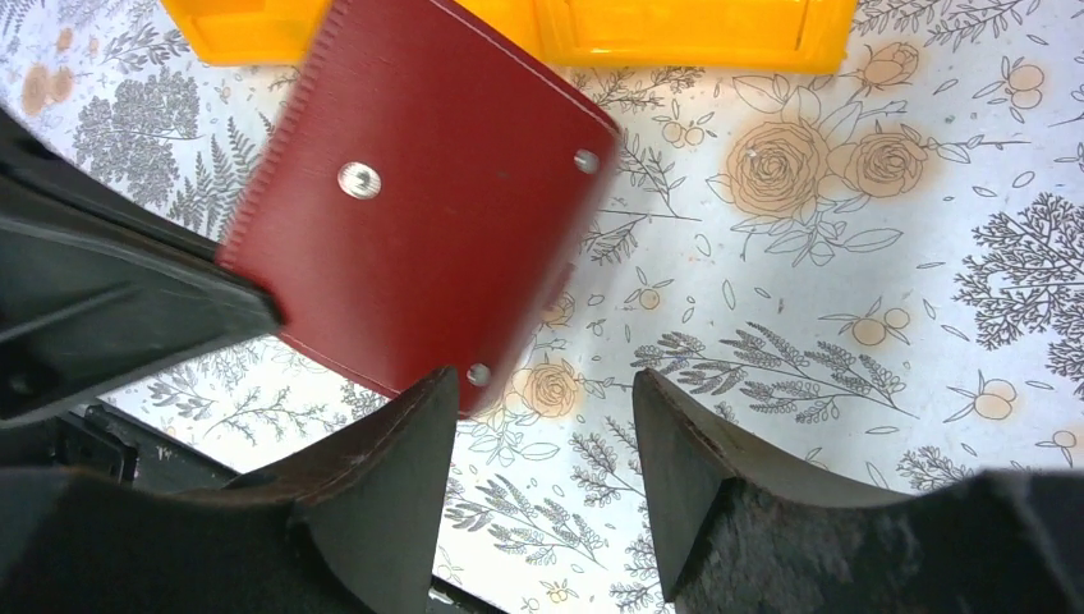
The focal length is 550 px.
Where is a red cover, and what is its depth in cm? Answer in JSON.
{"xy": [412, 275], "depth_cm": 15.5}
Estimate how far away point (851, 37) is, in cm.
22.5
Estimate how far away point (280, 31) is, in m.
0.304
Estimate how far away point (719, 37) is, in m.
0.212
